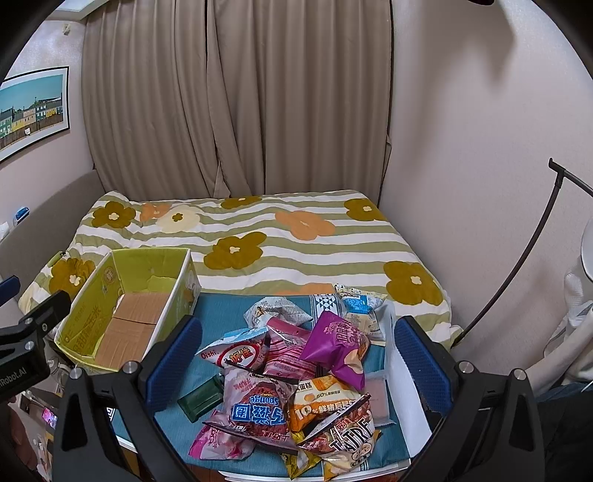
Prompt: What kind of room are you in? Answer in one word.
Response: Bedroom

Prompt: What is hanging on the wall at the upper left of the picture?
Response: It is a framed picture showing a row of buildings under a blue sky.

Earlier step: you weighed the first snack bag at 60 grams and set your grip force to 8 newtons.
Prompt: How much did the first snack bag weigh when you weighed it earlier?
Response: The first snack bag weighed 60 grams.

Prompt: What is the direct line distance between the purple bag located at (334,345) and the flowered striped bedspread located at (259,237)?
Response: 74 centimeters

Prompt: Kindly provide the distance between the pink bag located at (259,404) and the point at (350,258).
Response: 79 centimeters

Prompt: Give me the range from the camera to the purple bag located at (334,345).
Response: 32 centimeters

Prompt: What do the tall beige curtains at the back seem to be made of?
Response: Woven fabric

